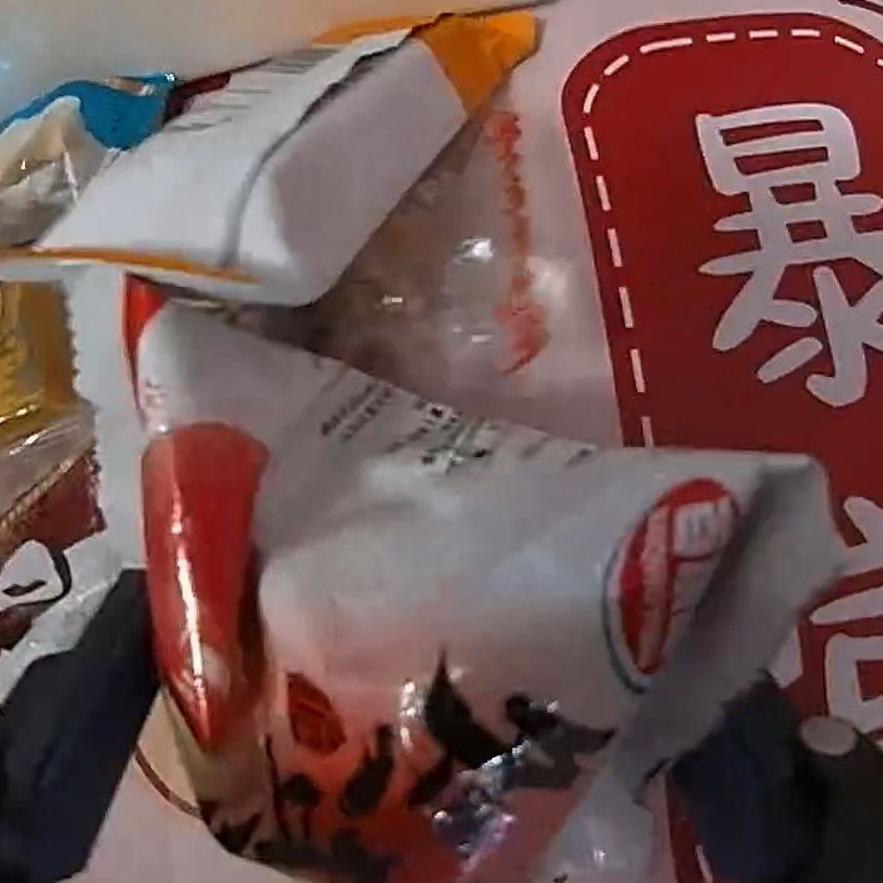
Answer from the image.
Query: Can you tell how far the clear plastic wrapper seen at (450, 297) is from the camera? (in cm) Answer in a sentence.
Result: The distance between the camera and the clear plastic wrapper seen at (450, 297) comes out to 15.5 cm.
